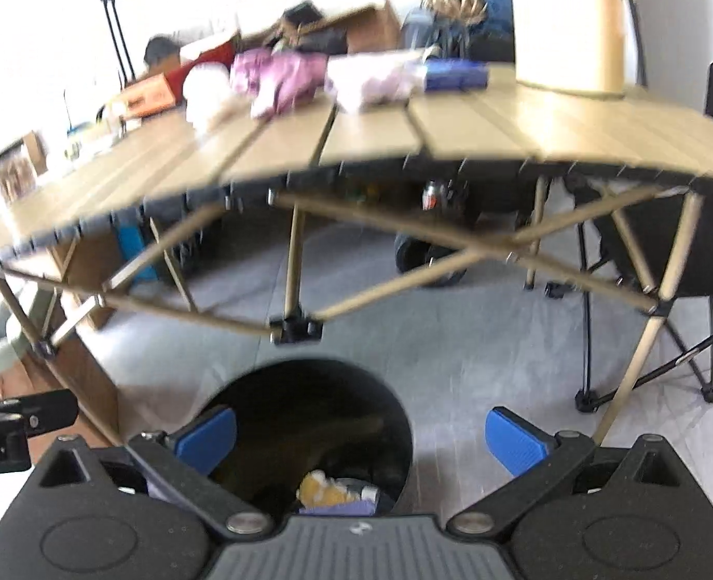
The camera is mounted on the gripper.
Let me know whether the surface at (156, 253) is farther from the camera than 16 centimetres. Yes
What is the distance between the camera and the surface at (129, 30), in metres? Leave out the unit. 0.96
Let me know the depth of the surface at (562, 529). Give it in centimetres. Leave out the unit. 5
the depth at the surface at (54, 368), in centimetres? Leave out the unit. 44
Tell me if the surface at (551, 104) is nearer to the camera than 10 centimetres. No
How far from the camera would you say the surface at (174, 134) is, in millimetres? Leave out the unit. 395
